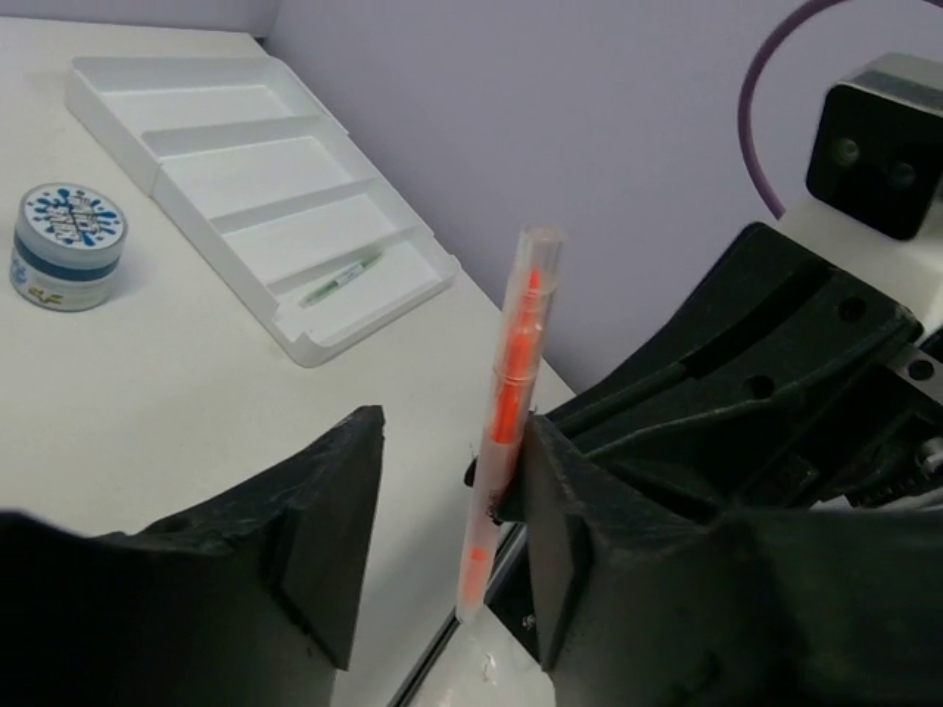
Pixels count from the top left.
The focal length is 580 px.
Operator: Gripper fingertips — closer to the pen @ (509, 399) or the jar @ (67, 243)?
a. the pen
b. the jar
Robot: a. the pen
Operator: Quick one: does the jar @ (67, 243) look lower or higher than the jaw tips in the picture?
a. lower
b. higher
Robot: b. higher
